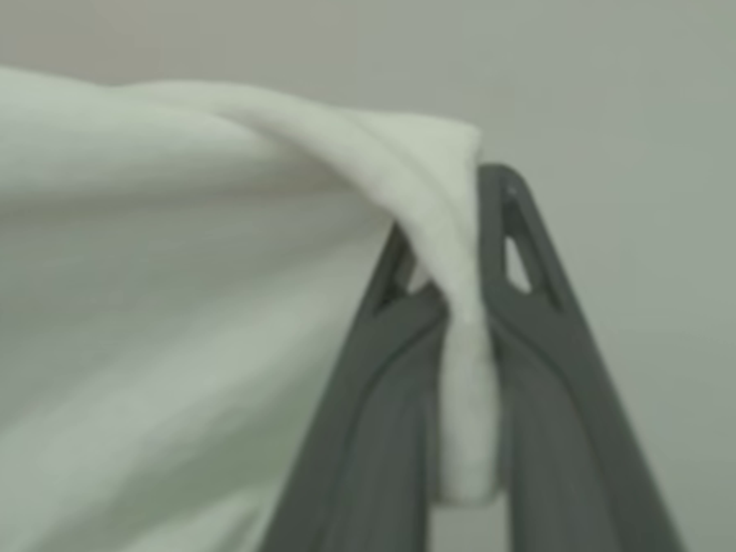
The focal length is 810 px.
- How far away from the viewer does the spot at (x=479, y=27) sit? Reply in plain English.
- The camera is separated from the spot at (x=479, y=27) by 273 mm.
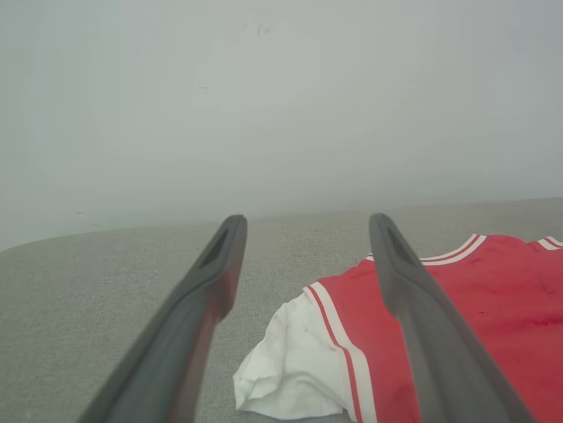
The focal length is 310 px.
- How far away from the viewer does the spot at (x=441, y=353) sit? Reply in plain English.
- The camera is separated from the spot at (x=441, y=353) by 58 mm.
